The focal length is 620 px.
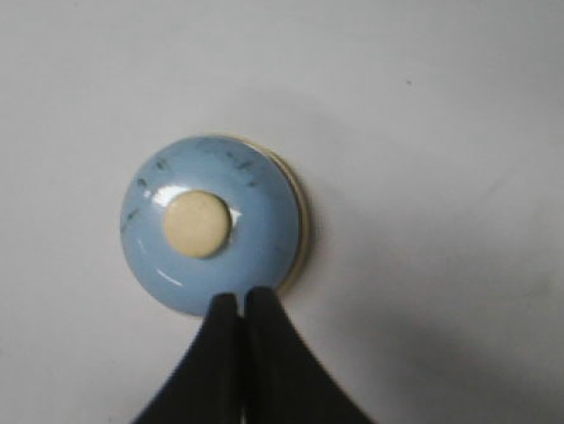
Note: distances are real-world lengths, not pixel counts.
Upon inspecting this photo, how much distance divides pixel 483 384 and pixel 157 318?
11.2 centimetres

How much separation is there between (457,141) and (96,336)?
14.5 cm

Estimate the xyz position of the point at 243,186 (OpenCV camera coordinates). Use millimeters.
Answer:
(-12, -8, 190)

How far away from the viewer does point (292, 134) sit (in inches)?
8.82

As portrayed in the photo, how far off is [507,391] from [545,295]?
0.111ft

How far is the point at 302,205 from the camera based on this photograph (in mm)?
216

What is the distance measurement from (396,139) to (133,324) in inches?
4.51

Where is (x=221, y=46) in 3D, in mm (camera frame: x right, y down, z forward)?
(-22, -62, 228)

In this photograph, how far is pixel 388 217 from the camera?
220mm

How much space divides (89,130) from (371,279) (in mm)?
117

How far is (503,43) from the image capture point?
22.0 centimetres

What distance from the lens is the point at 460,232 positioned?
21.8 cm

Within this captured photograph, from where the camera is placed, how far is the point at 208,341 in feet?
0.309

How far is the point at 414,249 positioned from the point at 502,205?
0.108 ft

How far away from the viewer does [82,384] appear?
0.735 ft

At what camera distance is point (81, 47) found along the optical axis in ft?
0.762

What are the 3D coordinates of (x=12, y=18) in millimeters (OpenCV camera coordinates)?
(-106, -76, 236)

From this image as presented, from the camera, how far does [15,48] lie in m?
0.235
